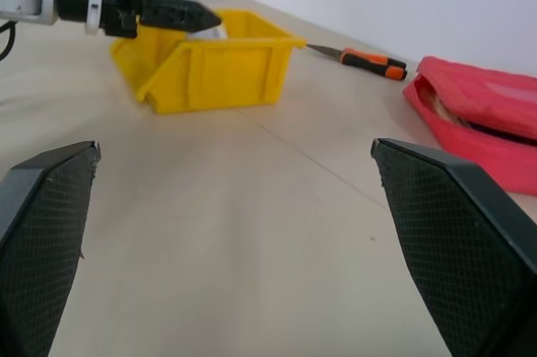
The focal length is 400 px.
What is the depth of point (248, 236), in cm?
27.2
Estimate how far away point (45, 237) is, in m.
0.070
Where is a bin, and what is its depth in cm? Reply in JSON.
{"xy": [173, 72], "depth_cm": 37.2}
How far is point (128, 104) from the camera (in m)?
0.413
